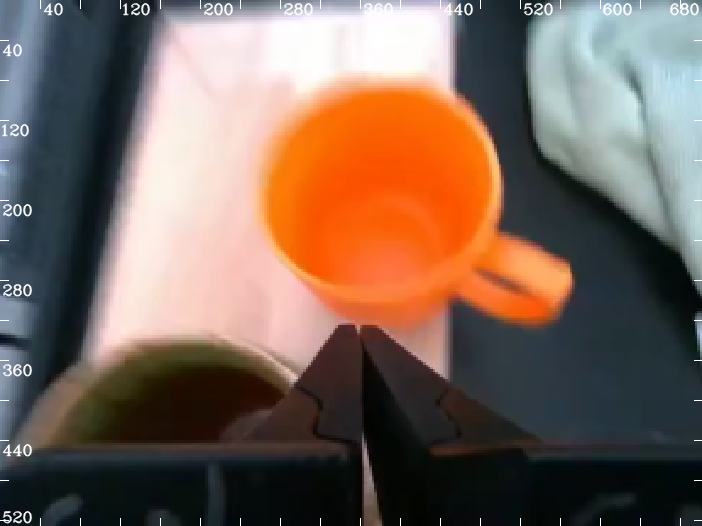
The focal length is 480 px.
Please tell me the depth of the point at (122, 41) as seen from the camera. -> 38.0 cm
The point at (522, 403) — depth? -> 27.4 cm
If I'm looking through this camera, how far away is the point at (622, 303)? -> 28.4 cm
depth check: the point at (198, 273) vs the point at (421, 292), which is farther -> the point at (198, 273)
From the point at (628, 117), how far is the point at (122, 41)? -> 37.5 cm
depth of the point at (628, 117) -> 27.7 cm
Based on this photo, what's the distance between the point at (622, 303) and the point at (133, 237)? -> 29.2 cm
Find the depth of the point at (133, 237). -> 28.0 cm
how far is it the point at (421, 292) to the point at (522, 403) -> 14.4 cm
